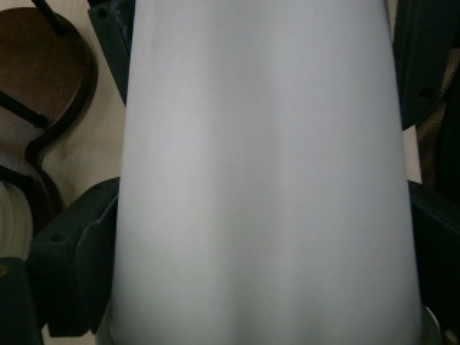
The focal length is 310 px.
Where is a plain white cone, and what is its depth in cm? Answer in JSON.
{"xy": [265, 178], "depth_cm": 5.4}
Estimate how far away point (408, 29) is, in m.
0.065
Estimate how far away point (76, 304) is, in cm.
6.3
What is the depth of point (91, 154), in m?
0.186
